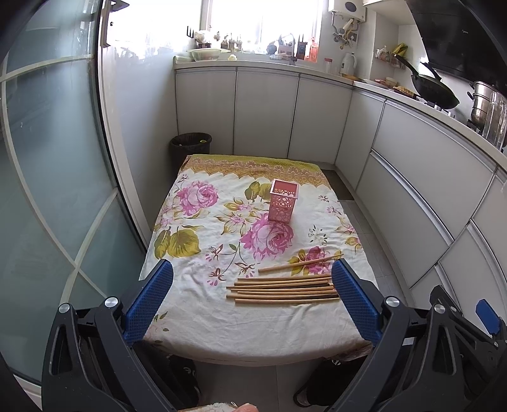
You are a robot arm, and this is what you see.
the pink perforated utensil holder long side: 12.1 cm
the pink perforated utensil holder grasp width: 6.9 cm
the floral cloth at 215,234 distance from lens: 53.2 cm
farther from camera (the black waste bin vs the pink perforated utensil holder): The black waste bin
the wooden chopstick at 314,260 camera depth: 47.5 cm
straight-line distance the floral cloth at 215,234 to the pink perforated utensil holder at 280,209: 19.8 cm
